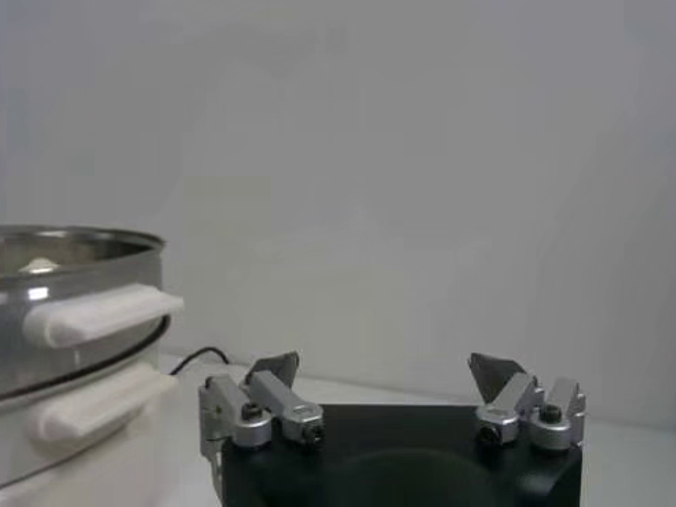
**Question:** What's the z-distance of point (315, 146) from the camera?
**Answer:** about 611 millimeters

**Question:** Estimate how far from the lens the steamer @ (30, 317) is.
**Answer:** about 270 millimeters

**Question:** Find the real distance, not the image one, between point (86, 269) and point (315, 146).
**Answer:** about 374 millimeters

